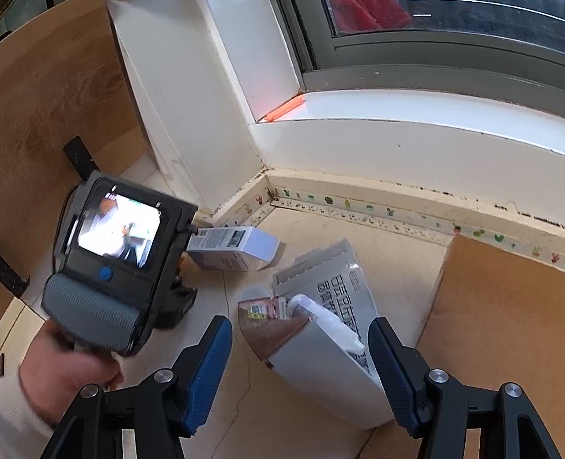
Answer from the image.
From where this photo was taken, how far away is the spot at 410,385? Roughly 6.8 cm.
What is the true 3D distance from the spot at 410,385 to the spot at 311,49? Roughly 43.4 cm.
What's the z-distance of the spot at 311,49 from the camera? Roughly 35.5 cm.
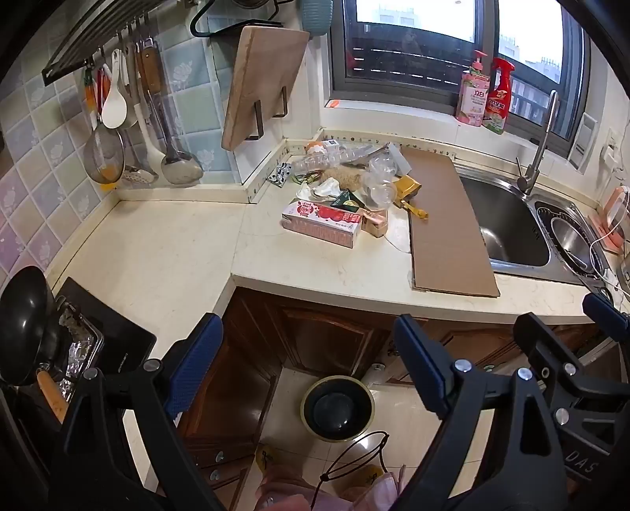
From where this photo was taken, how far away is the spot at 400,303? Roughly 32.1 cm.
What is the true 3D distance from the spot at 400,303 to the spot at 213,181? Roughly 44.8 cm.
What's the z-distance of the spot at 295,114 from the camera? Roughly 59.4 cm.
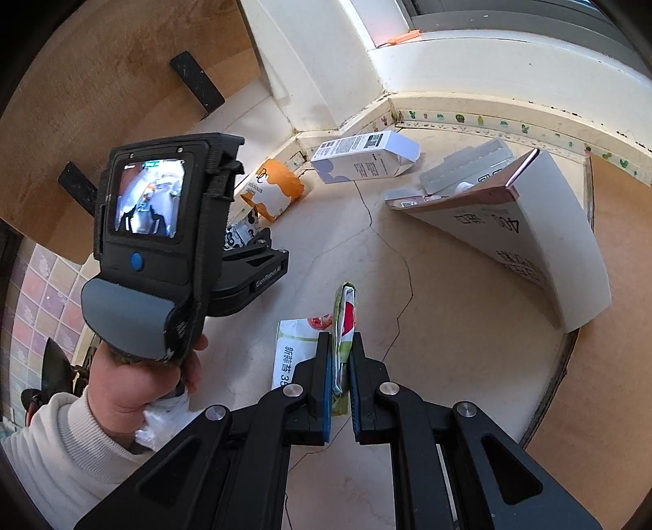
From where this photo was taken, how far away is the spot at 133,315? Roughly 8.5 cm.
What is the true 3D distance from the spot at 133,315 to the spot at 519,124? Roughly 33.3 cm.
What's the z-distance of the spot at 445,127 from the camera? Roughly 23.2 cm.
